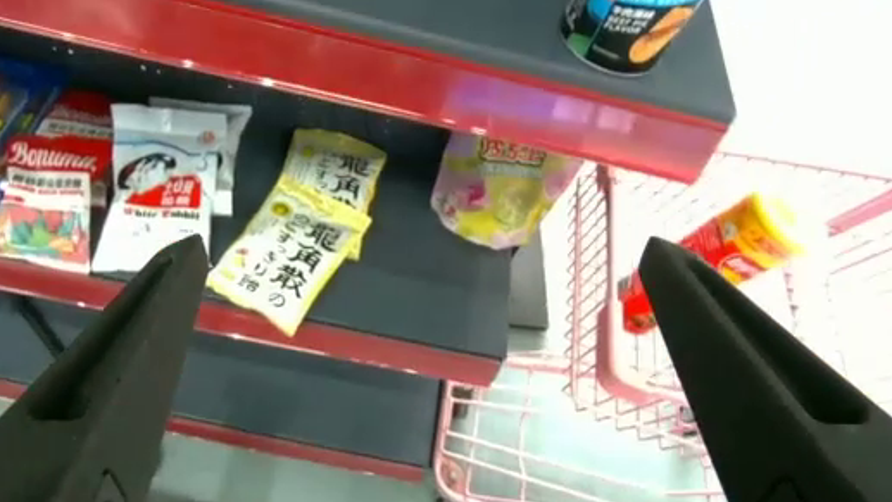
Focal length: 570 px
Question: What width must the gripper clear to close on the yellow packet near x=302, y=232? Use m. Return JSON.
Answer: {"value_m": 0.119}

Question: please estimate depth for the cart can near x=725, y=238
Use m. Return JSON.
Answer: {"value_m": 0.496}

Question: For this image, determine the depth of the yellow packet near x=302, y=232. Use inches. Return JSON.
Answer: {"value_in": 27.7}

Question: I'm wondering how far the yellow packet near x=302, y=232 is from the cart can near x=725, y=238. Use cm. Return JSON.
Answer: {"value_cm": 45.0}

